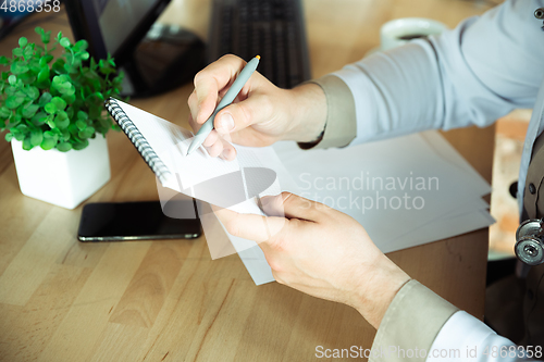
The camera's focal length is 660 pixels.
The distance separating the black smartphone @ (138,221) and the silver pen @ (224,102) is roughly 173mm.
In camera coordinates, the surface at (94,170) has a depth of 743mm.
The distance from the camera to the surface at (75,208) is 735mm.
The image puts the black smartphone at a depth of 722mm.
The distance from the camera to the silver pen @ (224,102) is 647mm.
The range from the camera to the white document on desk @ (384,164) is 836mm.
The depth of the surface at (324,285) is 630mm.
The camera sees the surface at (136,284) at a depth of 666mm.
